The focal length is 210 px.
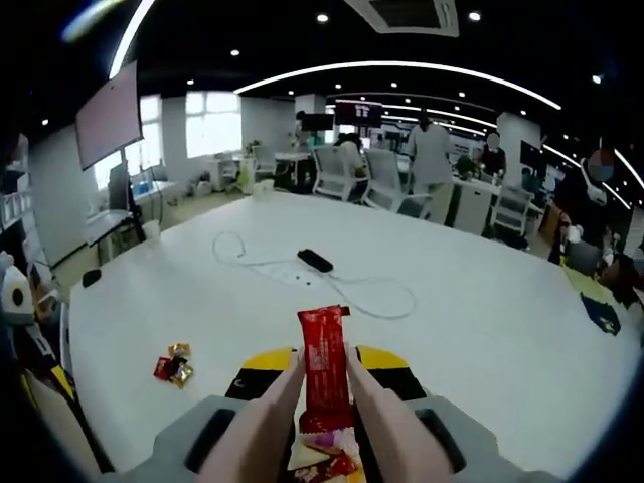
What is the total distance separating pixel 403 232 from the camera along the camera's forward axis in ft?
2.38

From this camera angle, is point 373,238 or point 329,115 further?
point 329,115

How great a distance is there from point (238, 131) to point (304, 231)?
17.529 feet

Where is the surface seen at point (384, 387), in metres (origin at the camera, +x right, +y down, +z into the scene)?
(0.023, 0.053, 0.067)

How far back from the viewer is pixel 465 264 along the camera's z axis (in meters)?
0.55

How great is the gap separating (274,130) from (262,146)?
2439 mm

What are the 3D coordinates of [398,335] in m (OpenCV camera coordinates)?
(0.132, 0.154, 0.345)

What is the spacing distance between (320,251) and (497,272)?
0.56m

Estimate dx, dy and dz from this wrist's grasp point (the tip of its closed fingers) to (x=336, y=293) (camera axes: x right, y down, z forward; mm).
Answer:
(13, 38, 322)

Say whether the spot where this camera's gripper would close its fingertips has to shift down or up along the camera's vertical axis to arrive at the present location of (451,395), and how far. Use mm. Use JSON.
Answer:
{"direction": "down", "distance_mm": 168}

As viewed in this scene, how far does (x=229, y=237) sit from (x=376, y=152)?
1.34 m

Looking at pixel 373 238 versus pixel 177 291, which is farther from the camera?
pixel 373 238

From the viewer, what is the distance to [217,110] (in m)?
3.89

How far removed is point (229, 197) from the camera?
12.703 feet

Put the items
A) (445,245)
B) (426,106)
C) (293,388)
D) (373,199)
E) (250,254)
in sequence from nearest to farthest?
(293,388)
(250,254)
(445,245)
(373,199)
(426,106)

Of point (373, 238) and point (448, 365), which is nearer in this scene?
point (448, 365)

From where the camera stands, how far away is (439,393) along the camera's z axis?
234 mm

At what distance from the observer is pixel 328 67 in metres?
3.03

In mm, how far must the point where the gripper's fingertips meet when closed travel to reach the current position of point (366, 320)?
272

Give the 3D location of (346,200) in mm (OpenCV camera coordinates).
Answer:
(203, -466, 1993)

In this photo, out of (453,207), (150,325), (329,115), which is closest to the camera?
(150,325)

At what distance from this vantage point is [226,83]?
362.5cm

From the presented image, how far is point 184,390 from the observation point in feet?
0.73

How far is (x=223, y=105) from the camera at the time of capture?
396.1cm

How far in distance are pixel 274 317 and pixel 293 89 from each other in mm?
6605

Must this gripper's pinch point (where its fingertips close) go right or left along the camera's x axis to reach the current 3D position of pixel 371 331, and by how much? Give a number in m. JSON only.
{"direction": "right", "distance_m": 0.072}

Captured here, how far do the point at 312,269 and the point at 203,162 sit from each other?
502.8cm
